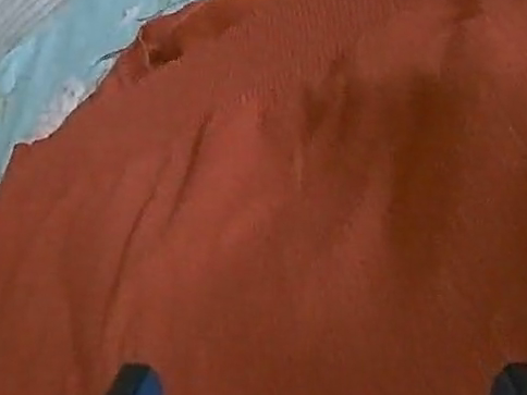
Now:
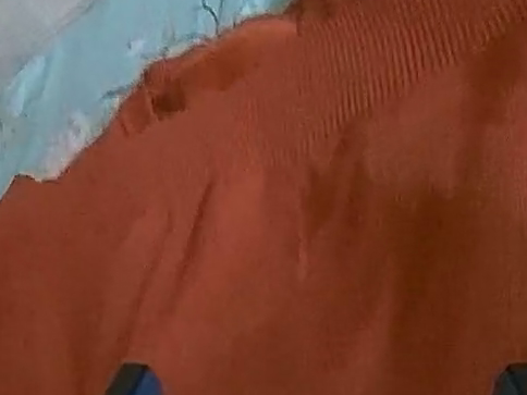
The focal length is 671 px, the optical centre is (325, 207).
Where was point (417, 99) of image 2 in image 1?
[404, 18]
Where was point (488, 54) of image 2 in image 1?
out of view
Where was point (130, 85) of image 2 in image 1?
[125, 45]
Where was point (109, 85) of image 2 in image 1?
[104, 50]
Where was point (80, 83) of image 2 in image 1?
[74, 53]
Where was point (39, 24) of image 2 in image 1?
[33, 3]
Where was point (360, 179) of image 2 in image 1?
[354, 84]
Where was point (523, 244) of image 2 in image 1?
[504, 104]
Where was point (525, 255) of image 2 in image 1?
[506, 111]
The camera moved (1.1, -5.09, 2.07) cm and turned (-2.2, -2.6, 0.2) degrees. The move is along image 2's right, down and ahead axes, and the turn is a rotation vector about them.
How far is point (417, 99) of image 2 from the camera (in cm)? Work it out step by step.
Same point in image 1: (404, 18)
Lens distortion: too large to triangulate
Depth by eye ≈ 25.4 cm
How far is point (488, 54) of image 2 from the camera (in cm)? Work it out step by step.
Same point in image 1: out of view, so can't triangulate
Depth by eye ≈ 23.4 cm
